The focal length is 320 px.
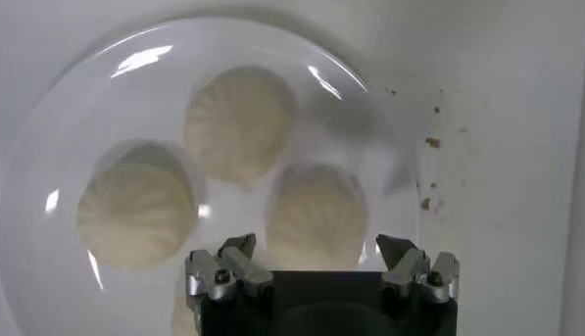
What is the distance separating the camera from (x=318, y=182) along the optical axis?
0.27 metres

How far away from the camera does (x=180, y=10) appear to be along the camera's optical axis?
0.26m

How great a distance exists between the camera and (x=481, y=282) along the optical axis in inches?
11.43

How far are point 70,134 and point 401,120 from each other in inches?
10.28

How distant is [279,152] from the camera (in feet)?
0.86

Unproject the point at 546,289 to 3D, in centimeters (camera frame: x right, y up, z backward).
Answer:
(24.1, -11.5, -29.5)

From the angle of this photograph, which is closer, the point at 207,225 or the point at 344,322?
the point at 344,322

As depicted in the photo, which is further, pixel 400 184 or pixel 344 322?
pixel 400 184

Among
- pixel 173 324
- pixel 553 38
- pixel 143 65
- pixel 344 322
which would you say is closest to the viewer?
pixel 344 322

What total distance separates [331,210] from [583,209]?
0.795 ft

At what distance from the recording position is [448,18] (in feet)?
0.90

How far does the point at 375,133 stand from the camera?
0.25m

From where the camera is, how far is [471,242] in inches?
11.33

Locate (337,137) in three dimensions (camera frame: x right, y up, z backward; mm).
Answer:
(37, 25, -258)

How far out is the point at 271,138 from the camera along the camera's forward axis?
0.26 metres

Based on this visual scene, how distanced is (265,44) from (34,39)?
17.5 centimetres

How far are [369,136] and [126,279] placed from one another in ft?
0.73

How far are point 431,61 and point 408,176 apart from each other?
10.7 cm

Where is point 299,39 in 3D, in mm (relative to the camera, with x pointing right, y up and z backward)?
(5, 95, -235)

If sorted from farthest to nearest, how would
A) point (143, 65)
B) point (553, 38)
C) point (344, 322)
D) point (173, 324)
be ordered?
point (553, 38)
point (173, 324)
point (143, 65)
point (344, 322)

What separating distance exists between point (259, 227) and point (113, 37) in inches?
7.43

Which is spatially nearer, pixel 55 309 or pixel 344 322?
pixel 344 322

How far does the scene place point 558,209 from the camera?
11.49 inches
